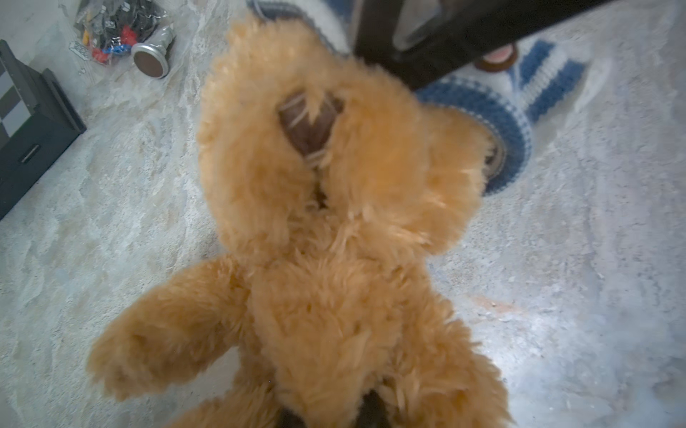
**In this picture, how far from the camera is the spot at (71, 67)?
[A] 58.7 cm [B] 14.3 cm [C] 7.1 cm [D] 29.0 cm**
D

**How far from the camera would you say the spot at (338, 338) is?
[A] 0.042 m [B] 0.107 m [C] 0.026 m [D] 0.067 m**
D

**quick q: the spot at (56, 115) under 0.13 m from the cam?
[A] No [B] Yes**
A

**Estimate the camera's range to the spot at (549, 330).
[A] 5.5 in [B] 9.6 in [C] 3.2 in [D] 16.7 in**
A

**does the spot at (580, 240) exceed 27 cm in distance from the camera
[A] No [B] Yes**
A

